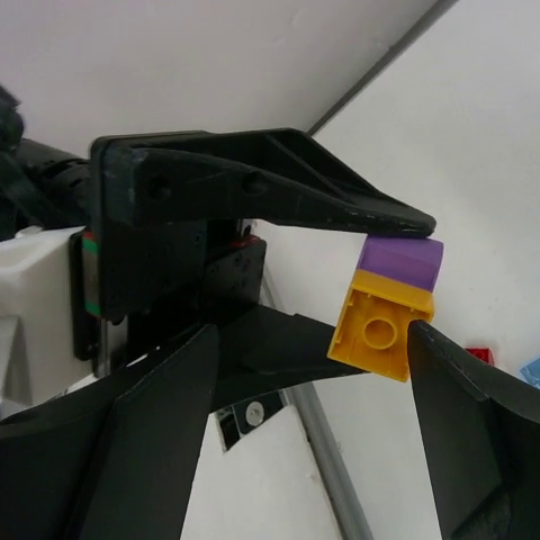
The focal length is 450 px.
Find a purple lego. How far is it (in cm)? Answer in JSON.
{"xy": [410, 261], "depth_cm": 17.4}
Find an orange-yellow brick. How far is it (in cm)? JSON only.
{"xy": [379, 308], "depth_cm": 16.7}
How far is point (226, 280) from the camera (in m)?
0.21
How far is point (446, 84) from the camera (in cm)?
55.4
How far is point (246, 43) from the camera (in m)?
0.62
